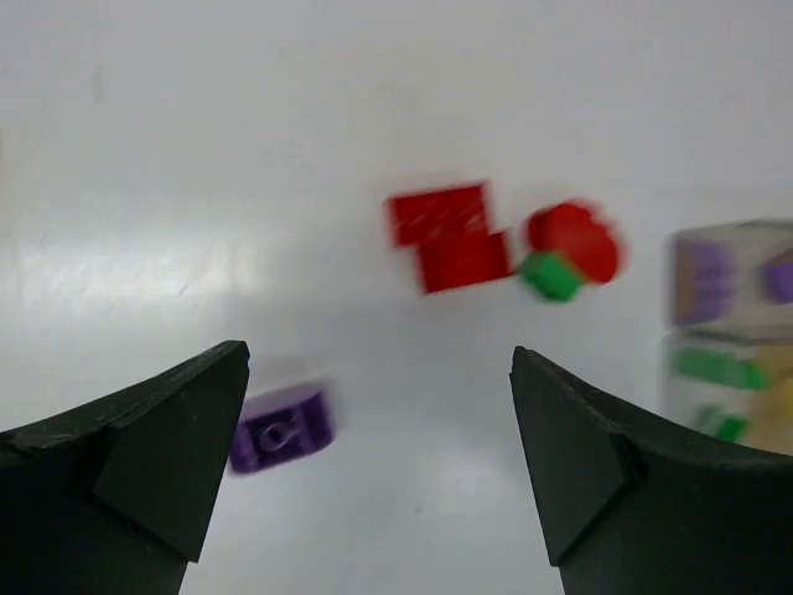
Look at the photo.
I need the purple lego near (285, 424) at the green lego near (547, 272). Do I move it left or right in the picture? Right.
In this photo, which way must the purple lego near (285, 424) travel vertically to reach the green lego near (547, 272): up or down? Up.
